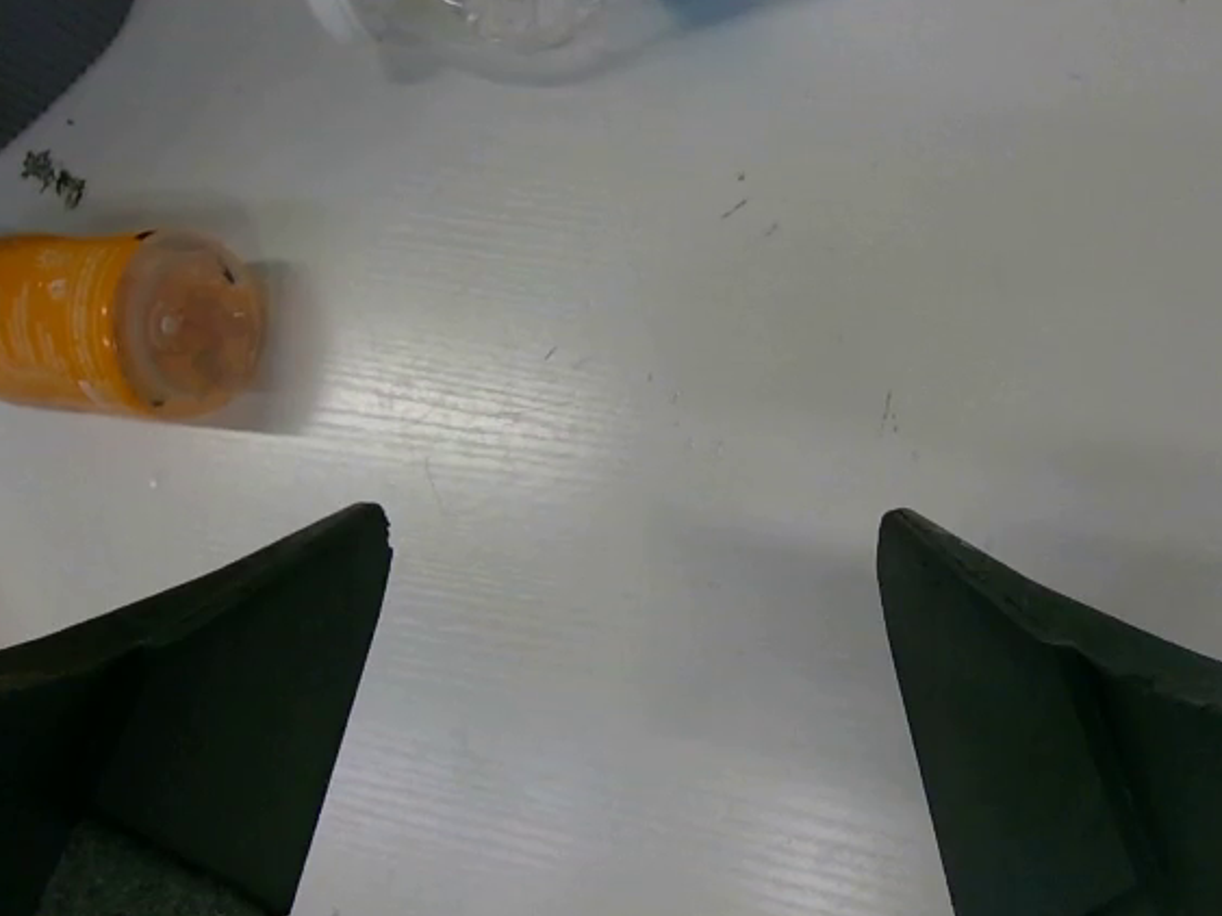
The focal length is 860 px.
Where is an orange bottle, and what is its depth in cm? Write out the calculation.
Pixel: (90, 320)
Edge pixels: (107, 235), (107, 413)
Size in pixels = 413 − 235 = 178 px
Real size ≈ 5.4 cm
Depth = focal length × real size ÷ size in pixels = 860 × 5.4 ÷ 178 = 26.1 cm
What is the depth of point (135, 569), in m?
0.307
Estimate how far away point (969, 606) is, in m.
0.105
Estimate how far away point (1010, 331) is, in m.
0.280
